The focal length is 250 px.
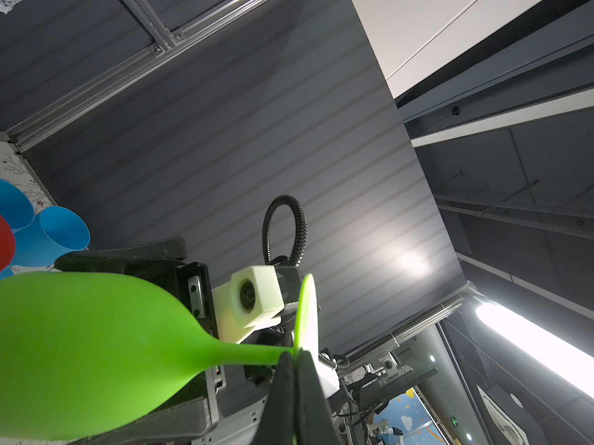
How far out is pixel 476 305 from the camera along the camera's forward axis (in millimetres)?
773

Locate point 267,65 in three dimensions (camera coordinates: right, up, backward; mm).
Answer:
(-81, 401, -680)

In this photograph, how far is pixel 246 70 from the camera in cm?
67.8

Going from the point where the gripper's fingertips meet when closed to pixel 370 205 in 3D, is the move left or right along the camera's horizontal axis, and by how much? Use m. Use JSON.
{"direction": "right", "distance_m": 0.225}

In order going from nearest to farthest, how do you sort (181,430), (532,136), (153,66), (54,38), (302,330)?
1. (302,330)
2. (181,430)
3. (54,38)
4. (153,66)
5. (532,136)

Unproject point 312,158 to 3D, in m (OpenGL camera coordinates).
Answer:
(0.043, 0.175, -0.727)

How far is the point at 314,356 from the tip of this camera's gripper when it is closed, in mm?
43

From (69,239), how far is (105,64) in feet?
1.376

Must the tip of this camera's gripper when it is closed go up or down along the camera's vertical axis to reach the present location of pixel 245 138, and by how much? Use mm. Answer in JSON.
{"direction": "up", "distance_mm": 272}

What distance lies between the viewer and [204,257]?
746 millimetres

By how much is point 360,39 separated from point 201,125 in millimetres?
491

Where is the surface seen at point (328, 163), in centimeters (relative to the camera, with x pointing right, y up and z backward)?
(9.3, 16.1, -73.3)

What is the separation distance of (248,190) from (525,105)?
1.806m

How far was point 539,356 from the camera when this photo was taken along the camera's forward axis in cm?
57.8

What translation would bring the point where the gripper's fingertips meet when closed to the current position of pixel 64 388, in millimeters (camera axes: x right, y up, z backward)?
(-94, -13, -7)

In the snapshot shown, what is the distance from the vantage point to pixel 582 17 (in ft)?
5.027

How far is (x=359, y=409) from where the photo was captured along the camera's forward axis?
720 mm

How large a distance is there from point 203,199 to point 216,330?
1.848ft

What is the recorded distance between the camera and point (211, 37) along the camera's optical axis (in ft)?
2.162

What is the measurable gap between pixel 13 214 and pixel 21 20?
1.032 ft

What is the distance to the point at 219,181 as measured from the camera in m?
0.715

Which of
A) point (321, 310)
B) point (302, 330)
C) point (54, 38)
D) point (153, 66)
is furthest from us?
point (321, 310)

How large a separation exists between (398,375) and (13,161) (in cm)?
116.2

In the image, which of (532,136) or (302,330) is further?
(532,136)

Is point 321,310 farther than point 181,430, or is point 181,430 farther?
point 321,310

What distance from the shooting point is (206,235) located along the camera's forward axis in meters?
0.735
